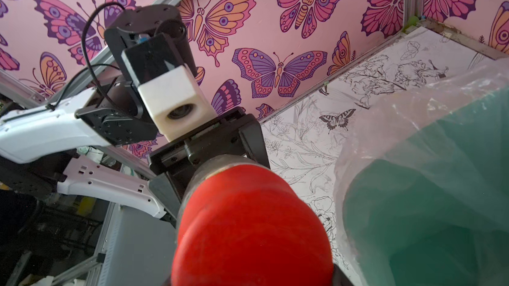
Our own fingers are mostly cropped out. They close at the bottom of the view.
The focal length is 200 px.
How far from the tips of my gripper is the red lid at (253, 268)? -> 1.0 inches
